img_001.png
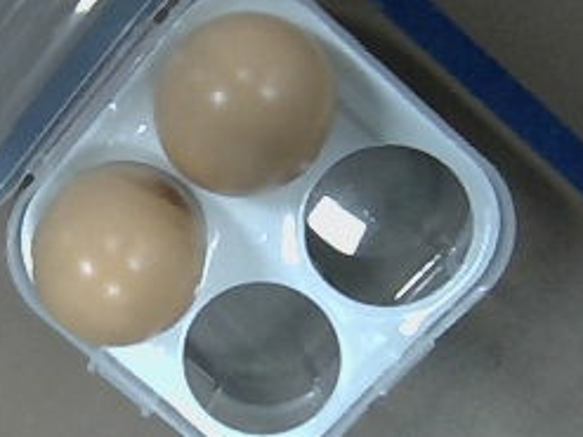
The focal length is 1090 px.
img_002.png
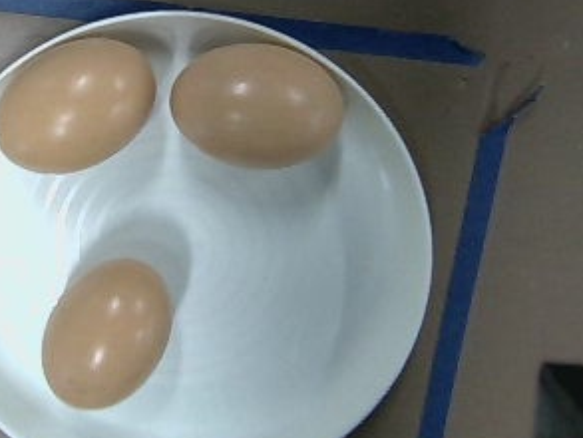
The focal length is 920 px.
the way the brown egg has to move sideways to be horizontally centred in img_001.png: right.
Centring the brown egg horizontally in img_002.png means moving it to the right.
